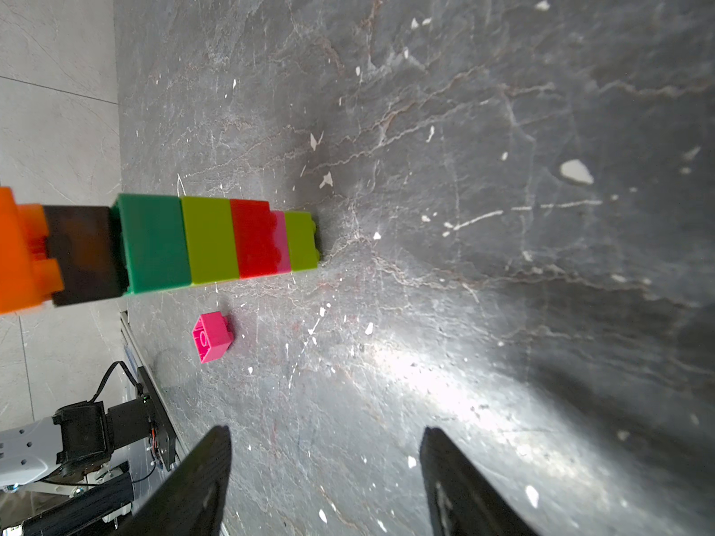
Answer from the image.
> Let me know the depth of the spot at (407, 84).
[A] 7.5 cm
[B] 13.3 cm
[B] 13.3 cm
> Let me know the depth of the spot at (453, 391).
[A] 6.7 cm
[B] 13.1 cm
[B] 13.1 cm
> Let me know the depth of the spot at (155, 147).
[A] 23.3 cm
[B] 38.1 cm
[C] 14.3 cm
[B] 38.1 cm
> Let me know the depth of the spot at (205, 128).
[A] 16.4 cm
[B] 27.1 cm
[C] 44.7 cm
[B] 27.1 cm
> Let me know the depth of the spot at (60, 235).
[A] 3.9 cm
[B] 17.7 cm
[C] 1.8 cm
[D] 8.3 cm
[D] 8.3 cm
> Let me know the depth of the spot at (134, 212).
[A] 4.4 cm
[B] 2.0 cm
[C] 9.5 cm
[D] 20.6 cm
[C] 9.5 cm
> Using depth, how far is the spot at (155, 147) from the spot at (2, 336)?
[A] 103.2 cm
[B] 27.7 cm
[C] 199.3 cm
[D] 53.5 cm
[D] 53.5 cm
